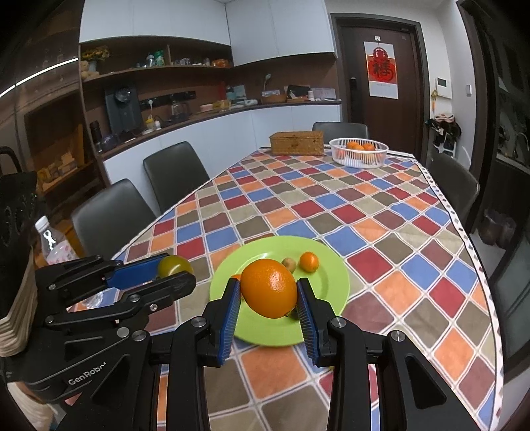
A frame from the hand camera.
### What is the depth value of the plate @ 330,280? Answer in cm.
30.1 cm

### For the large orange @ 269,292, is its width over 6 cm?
no

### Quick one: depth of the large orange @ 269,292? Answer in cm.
10.8 cm

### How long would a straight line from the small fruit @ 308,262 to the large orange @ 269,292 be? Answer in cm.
22.4 cm

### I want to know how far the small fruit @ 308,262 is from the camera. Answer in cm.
32.2 cm

